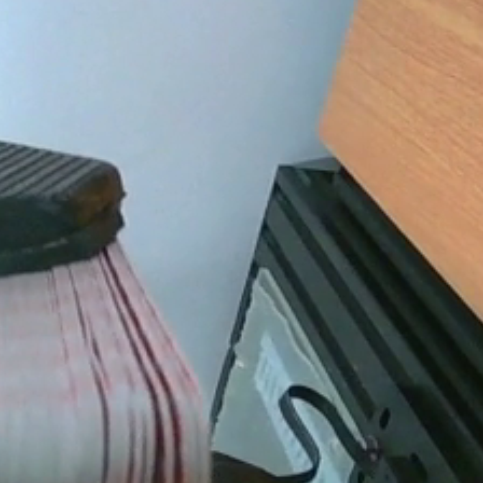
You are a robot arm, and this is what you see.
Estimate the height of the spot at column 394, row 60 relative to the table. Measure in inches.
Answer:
0.0 inches.
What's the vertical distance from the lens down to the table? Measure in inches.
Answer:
7.9 inches.
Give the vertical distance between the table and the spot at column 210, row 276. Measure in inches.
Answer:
1.0 inches.
